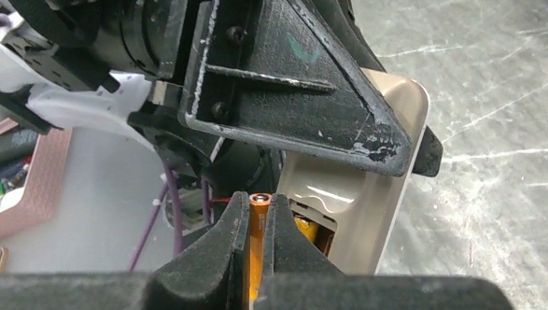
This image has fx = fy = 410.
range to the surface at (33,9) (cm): 20
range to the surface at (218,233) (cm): 10
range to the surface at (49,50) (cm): 25
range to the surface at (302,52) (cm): 15
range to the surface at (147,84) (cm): 36
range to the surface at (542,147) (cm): 32
